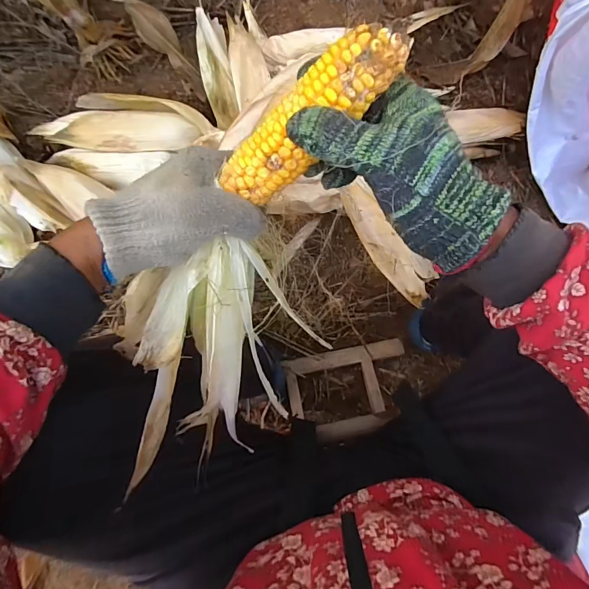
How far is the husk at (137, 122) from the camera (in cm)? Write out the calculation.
Endpoints: (31, 129), (222, 137)
Physical span: about 32.9 cm
Span in pixels = sqrt((222 - 31)^2 + (137 - 129)^2) = 191 px
Focal length: about 390 px
Depth = focal length * physical span / span in pixels = 390 * 32.9 / 191 = 67.2 cm
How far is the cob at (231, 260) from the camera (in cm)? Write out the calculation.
Endpoints: (396, 35), (126, 497)
Physical span: about 36.4 cm
Span in pixels = sqrt((396 - 126)^2 + (497 - 35)^2) = 535 px
Depth = focal length * physical span / span in pixels = 390 * 36.4 / 535 = 26.5 cm
